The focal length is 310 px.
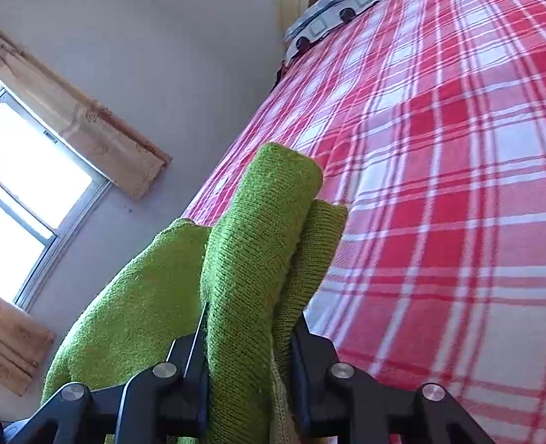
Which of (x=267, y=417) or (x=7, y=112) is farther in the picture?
(x=7, y=112)

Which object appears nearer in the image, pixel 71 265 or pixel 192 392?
pixel 192 392

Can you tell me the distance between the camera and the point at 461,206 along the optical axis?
19.5cm

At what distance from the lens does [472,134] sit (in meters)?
0.223

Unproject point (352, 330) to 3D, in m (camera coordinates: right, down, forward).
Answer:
(0.058, 0.077, 0.206)

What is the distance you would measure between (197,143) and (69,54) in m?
1.060

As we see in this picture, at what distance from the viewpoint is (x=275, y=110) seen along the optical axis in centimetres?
90.0

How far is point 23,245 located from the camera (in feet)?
4.176

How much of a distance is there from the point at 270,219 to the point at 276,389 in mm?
53

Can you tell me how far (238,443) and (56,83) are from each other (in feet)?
6.260

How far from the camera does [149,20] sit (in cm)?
175.5

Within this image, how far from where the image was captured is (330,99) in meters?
0.591

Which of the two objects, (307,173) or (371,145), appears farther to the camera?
(371,145)

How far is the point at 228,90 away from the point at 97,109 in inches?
37.73

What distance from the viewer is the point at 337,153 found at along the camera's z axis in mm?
397

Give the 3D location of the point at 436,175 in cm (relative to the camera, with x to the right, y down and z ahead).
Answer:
(14.1, -4.0, 23.5)

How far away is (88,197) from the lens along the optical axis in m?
1.496

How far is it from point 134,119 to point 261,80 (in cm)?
97.5

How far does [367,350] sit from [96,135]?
1652 mm

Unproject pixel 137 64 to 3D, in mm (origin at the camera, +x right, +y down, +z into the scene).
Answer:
(-851, -1026, 1652)

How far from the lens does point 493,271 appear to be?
0.147 meters

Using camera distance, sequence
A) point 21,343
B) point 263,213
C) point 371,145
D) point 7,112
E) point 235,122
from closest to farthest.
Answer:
point 263,213 < point 371,145 < point 21,343 < point 7,112 < point 235,122

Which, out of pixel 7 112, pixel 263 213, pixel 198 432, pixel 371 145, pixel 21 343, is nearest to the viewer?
pixel 198 432
